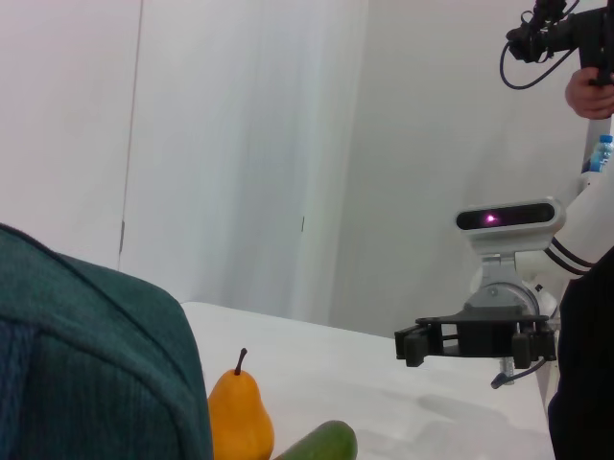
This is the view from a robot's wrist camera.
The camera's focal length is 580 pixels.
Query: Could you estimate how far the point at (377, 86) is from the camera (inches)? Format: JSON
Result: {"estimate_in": 64.2}
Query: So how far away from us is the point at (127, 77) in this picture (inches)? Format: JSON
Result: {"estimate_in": 29.4}
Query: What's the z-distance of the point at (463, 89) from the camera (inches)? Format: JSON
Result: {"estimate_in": 63.0}
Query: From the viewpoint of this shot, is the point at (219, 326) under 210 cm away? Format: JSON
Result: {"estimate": true}
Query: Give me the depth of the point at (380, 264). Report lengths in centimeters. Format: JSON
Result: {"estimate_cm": 167.2}
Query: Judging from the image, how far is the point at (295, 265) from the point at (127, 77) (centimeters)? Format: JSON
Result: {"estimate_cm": 74.2}
